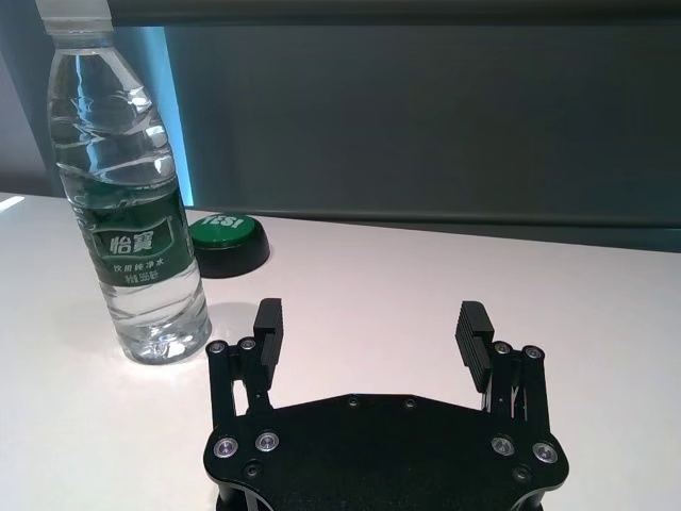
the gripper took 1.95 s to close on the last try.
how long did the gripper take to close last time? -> 1.95 s
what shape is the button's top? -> the top of the button is round and slightly domed.
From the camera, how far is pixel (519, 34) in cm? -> 79.3 centimetres
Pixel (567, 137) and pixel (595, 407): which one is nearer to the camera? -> Pixel (595, 407)
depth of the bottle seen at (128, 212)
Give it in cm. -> 24.0 centimetres
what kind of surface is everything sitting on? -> it's all on a plain, smooth white tabletop.
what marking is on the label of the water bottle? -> the label has white chinese characters printed on it.
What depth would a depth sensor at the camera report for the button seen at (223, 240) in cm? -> 38.9 centimetres
